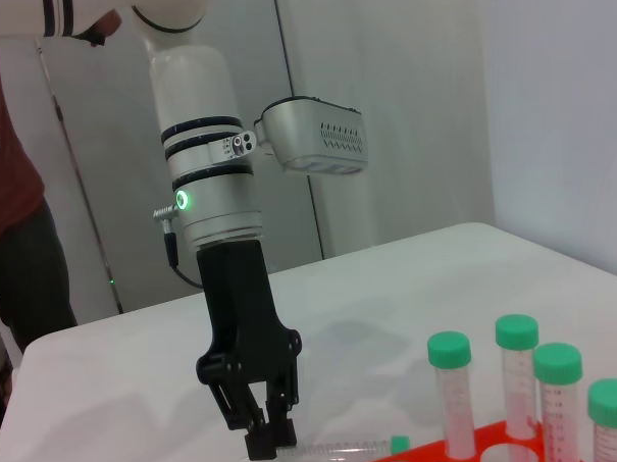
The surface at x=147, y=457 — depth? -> 19.7 inches
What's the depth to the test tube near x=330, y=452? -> 17.9 inches
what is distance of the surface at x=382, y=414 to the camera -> 19.7 inches
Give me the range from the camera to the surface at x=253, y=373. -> 16.2 inches
